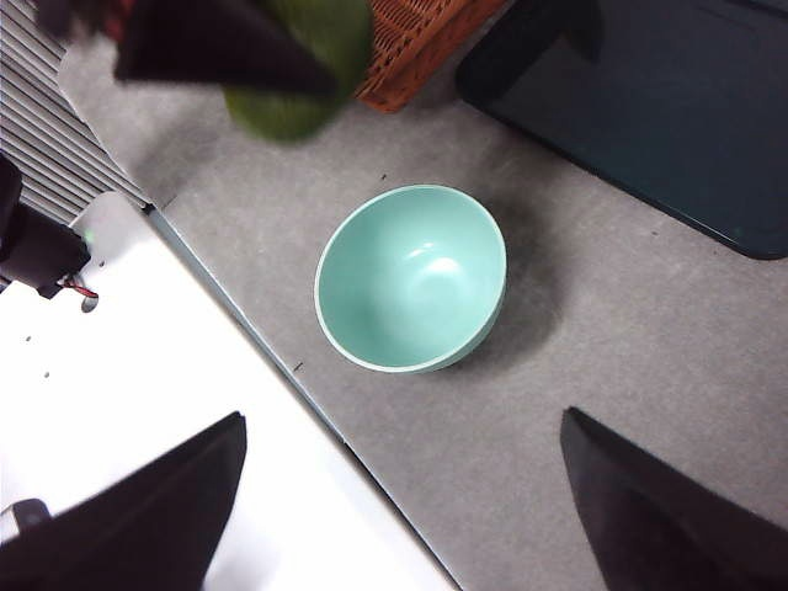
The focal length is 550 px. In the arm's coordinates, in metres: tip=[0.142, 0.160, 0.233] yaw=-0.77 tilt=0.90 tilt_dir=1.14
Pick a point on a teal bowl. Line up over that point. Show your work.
Teal bowl: pixel (411, 280)
Going straight down, the gripper lands at: (553, 513)
Gap right in the image: about -0.075 m
Gap up in the image: about 0.149 m
Image right, in the arm's axes = (cos(yaw), sin(yaw)) = (cos(-0.77), sin(-0.77)) = (0.718, -0.696)
Image up, in the arm's axes = (-sin(yaw), cos(yaw)) = (0.696, 0.718)
Move = gap right * image right + gap up * image up = -0.075 * (0.718, -0.696) + 0.149 * (0.696, 0.718) = (0.050, 0.159) m
New position = tip + move = (0.142, 0.160) + (0.050, 0.159) = (0.192, 0.319) m
Length of the move = sqrt(0.050^2 + 0.159^2) = 0.167 m
Lined up before moving (within 0.02 m)? 0.167 >= 0.02, so no
